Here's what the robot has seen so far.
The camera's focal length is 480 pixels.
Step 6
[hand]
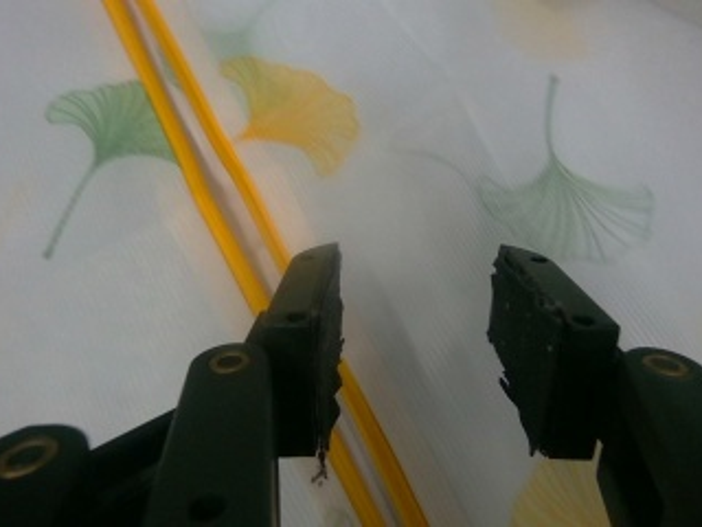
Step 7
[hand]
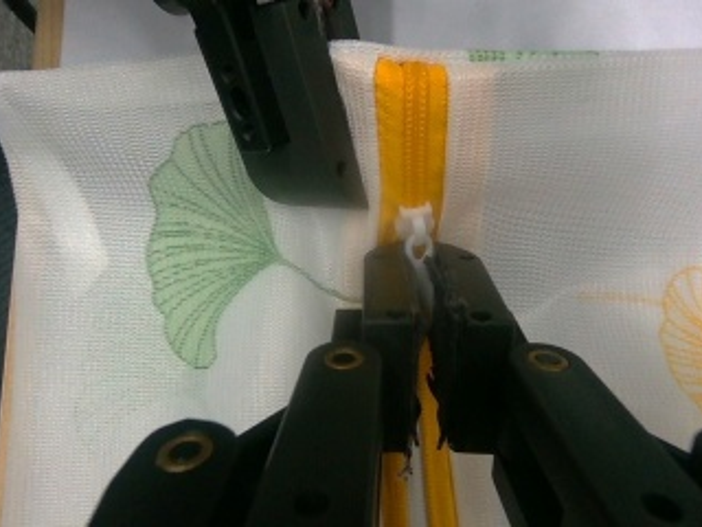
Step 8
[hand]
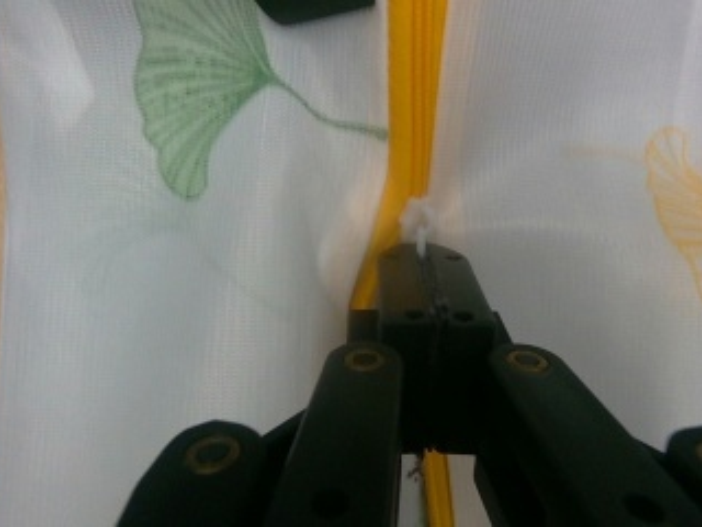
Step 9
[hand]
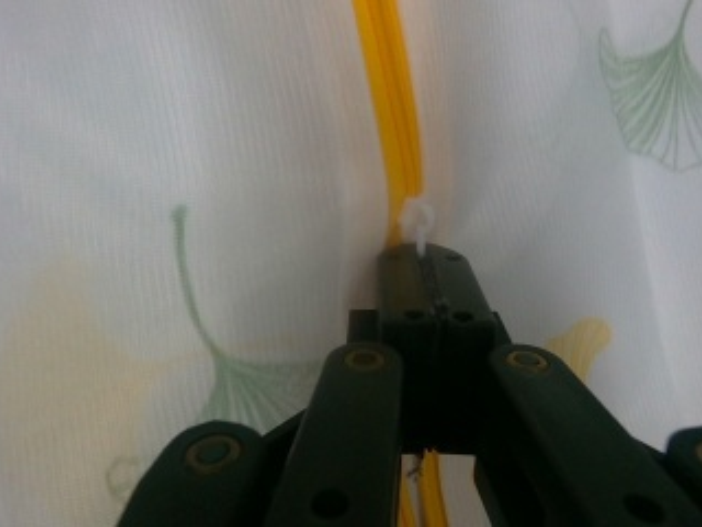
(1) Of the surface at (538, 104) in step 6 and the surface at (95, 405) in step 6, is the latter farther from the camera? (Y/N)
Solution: N.
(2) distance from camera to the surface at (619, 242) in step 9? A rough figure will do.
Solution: Close to 13 centimetres.
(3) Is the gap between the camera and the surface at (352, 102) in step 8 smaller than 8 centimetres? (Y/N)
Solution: N.
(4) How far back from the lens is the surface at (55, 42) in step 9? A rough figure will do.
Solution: About 11 centimetres.
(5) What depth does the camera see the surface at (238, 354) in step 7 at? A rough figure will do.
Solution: About 12 centimetres from the camera.
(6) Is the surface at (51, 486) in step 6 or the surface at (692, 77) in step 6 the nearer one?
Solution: The surface at (51, 486) in step 6 is closest.
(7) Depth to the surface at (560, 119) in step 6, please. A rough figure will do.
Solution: I'd estimate 16 centimetres.
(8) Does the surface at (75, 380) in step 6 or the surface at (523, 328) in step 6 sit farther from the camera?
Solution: That would be the surface at (75, 380) in step 6.
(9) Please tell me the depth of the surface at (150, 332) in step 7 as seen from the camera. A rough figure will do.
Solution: Looks like 12 centimetres.
